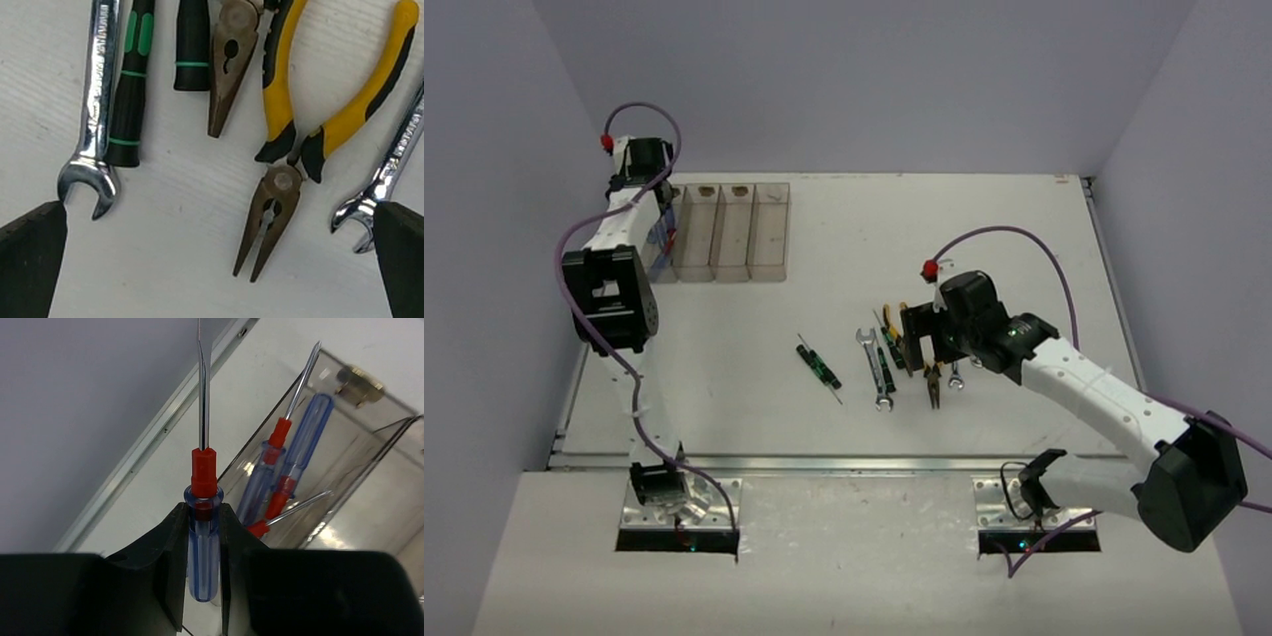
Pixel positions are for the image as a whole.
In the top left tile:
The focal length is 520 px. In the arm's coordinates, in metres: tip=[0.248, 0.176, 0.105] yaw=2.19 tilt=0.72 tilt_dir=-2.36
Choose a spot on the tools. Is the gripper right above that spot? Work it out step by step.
Tools: at (279, 55)
Where the gripper would land: (251, 150)
Error right in the picture ≈ 0.015 m
Error up in the picture ≈ 0.050 m
Picture right, in the arm's axes = (cos(yaw), sin(yaw)) = (cos(2.19), sin(2.19)) = (-0.580, 0.814)
Picture up, in the arm's axes = (-sin(yaw), cos(yaw)) = (-0.814, -0.580)
Move = error right · picture right + error up · picture up = 0.015 · (-0.580, 0.814) + 0.050 · (-0.814, -0.580) = (-0.049, -0.017) m
Target = tip + move = (0.248, 0.176) + (-0.049, -0.017) = (0.199, 0.159) m
Distance to move = √((-0.049)² + (-0.017)²) = 0.052 m
Lined up (within 0.02 m)? 0.052 ≥ 0.02, so no
